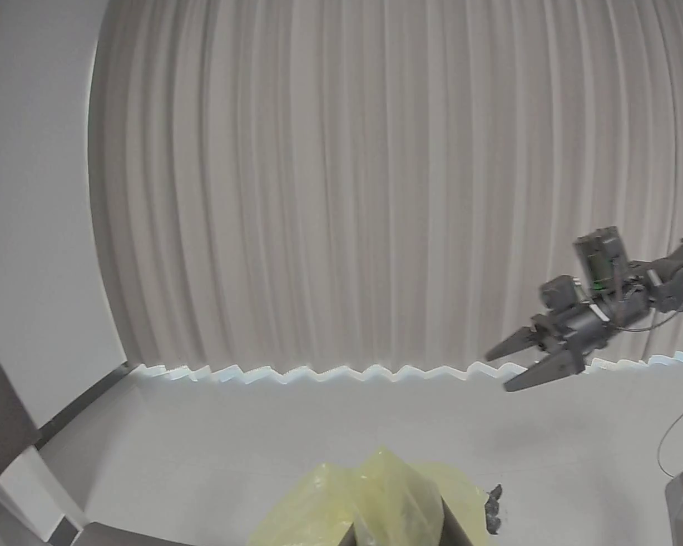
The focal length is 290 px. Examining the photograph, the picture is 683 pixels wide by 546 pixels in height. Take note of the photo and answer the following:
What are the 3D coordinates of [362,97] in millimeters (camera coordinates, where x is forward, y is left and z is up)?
(1270, -70, 819)

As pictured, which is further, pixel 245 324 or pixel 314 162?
pixel 245 324

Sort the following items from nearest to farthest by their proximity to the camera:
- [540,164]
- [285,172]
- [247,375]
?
[540,164]
[285,172]
[247,375]

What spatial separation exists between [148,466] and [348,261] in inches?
50.82

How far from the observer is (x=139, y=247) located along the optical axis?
5.267 ft

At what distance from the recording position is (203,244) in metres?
1.566

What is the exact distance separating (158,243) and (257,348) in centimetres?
83.3

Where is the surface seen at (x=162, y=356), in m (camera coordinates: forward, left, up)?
(1.718, 1.194, -0.487)

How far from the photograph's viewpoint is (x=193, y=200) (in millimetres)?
1520

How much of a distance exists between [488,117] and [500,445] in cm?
141.0

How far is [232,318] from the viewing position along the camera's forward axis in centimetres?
158.5

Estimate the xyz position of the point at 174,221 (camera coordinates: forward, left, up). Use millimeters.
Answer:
(1568, 937, 314)

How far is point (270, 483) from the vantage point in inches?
33.13

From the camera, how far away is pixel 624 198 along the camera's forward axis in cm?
99.9

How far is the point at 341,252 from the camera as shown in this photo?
143.1cm

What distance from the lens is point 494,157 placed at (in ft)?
3.858

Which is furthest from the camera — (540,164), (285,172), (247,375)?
(247,375)

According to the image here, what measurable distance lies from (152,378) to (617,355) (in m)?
2.965

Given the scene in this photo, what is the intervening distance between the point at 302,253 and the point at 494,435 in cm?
120.0

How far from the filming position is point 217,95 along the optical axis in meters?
1.394

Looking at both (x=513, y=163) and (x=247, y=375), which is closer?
(x=513, y=163)

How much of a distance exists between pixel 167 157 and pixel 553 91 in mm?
1955

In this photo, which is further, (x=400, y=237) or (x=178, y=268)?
(x=178, y=268)
